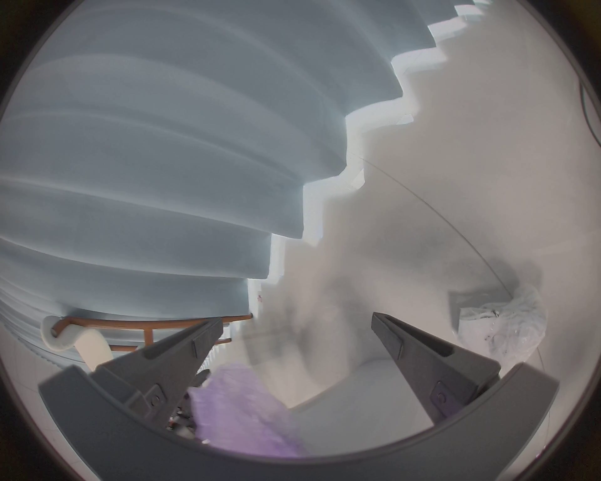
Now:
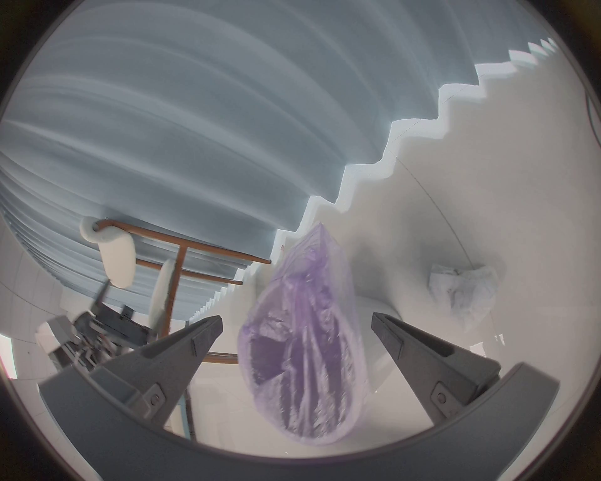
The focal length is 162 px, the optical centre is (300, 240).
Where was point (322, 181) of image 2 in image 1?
[280, 214]
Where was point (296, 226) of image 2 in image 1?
[266, 272]
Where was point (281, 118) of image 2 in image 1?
[199, 150]
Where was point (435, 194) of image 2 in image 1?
[432, 196]
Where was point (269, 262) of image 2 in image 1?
[251, 316]
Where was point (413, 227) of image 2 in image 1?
[415, 250]
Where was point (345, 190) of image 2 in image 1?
[311, 217]
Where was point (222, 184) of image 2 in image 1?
[158, 254]
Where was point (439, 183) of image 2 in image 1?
[433, 180]
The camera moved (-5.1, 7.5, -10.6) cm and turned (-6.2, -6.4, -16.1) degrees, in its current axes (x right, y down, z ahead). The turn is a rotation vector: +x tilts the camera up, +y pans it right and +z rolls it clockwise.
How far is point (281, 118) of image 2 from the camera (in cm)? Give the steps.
In image 1: (199, 150)
Lens distortion: too large to triangulate
Depth ≈ 33.2 cm
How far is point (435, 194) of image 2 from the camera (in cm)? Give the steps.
In image 1: (432, 196)
Lens distortion: too large to triangulate
Depth ≈ 28.4 cm
